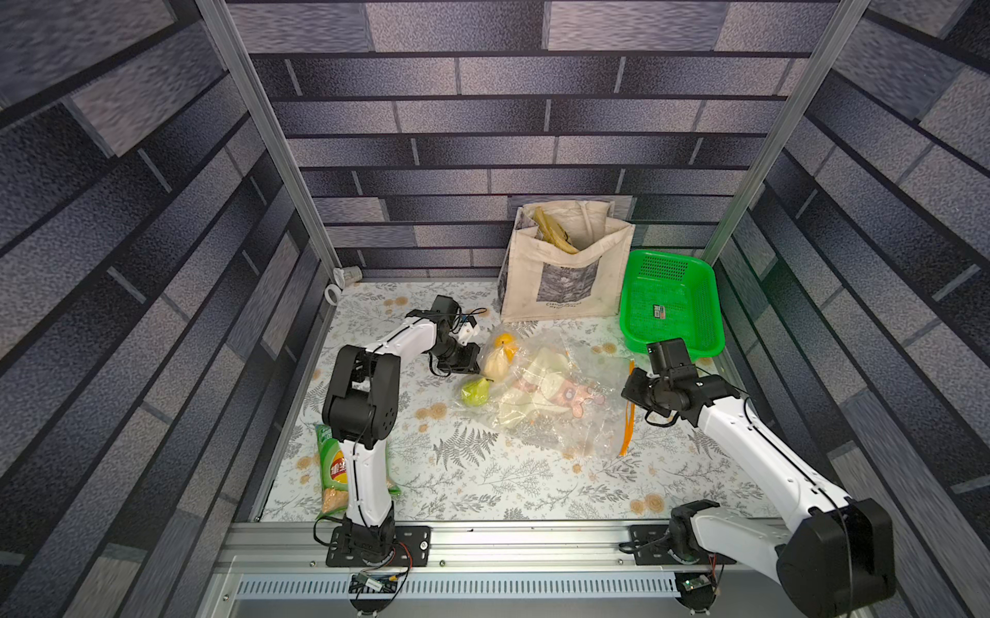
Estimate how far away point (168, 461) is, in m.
0.626
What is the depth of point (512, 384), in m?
0.950
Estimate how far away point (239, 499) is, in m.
0.800
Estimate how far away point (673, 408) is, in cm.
61.0
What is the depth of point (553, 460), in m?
0.869
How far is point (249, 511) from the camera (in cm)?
83.9
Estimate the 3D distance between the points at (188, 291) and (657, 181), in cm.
108.7
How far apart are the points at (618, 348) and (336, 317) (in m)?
0.844
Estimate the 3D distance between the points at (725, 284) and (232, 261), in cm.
126.9
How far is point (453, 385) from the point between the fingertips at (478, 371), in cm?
8.3
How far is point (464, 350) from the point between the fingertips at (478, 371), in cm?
10.7
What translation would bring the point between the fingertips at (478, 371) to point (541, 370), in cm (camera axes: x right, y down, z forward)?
15.7, -1.1, -4.4
